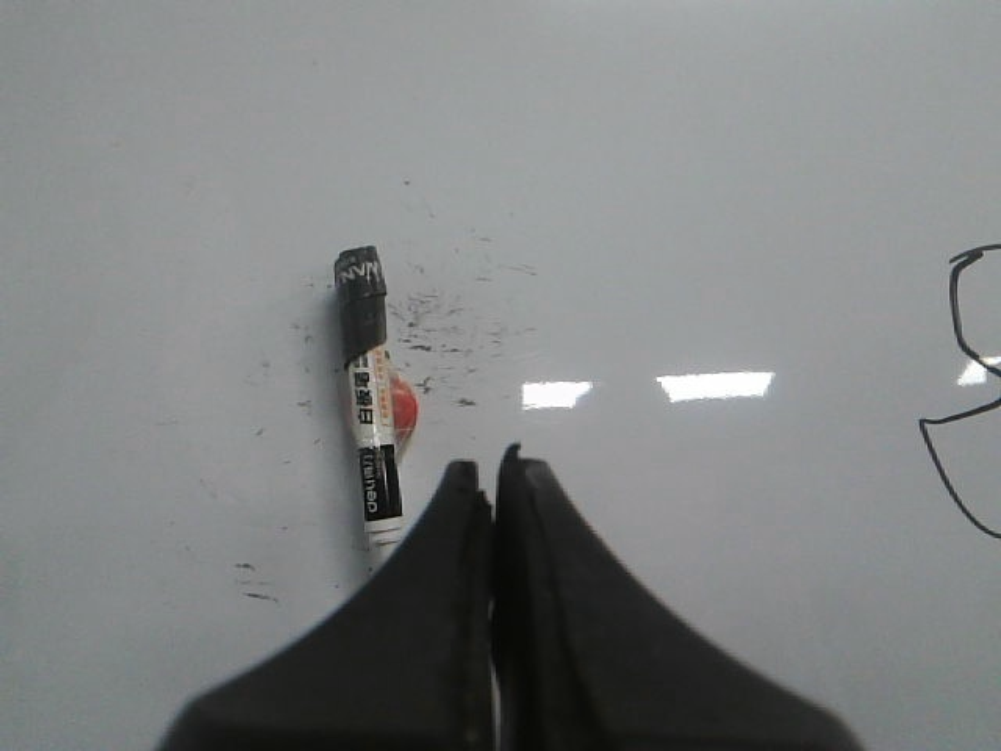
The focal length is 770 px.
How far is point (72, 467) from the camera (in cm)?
31.8
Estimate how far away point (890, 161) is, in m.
0.352
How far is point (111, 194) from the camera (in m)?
0.335
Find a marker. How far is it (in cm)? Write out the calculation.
Pixel: (360, 280)
Edges: (351, 408), (392, 403)
Span in the image = √((392 − 351)² + (408 − 403)²) = 41 px
True span ≈ 1.6 cm
Depth = focal length × true span ÷ span in the image = 770 × 1.6 ÷ 41 = 30.0 cm
